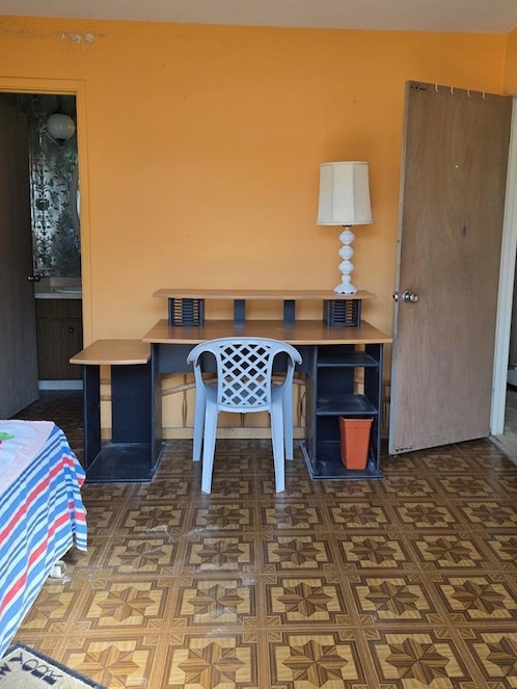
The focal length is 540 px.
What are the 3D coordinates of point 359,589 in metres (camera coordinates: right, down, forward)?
(0.38, 0.91, 2.07)

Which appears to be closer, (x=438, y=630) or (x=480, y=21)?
(x=438, y=630)

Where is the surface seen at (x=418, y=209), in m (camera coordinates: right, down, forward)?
(0.92, -0.77, 3.01)

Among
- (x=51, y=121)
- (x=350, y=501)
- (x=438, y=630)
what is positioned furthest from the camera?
(x=51, y=121)

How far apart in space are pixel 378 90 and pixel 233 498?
256 centimetres

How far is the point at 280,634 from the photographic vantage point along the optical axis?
1845 millimetres

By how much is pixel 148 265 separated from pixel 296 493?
5.40 ft

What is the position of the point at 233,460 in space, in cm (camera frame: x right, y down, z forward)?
(-15, 68, 322)

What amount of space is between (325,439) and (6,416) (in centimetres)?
219

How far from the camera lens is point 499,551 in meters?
2.32

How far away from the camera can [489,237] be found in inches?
127

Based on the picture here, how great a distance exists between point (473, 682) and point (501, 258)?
8.03ft

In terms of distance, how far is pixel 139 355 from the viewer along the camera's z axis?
2.98m

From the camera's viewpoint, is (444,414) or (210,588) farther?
(444,414)

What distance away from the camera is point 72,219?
4590 mm

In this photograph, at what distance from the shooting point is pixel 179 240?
336 centimetres

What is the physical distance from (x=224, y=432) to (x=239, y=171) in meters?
1.68

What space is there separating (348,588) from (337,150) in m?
2.47

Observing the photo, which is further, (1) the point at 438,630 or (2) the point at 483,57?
(2) the point at 483,57

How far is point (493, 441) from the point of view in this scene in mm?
3505

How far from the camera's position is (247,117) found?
3.23 m

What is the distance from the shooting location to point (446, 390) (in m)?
3.30

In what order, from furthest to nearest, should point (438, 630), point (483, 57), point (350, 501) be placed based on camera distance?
1. point (483, 57)
2. point (350, 501)
3. point (438, 630)
